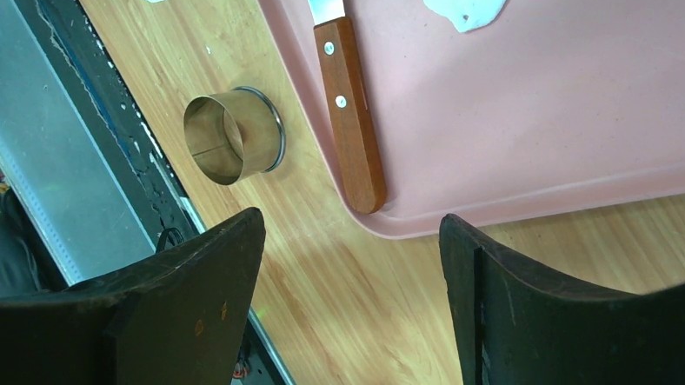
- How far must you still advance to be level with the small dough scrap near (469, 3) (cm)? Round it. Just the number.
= 9
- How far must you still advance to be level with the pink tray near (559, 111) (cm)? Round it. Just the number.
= 5
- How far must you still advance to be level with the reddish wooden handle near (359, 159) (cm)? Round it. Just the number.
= 7
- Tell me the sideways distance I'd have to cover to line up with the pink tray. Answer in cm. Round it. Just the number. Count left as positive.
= -9
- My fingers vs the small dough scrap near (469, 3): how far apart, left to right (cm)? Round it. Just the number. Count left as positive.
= -5
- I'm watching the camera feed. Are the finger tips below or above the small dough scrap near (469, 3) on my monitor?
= below
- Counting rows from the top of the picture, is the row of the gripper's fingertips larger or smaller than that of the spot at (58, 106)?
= larger
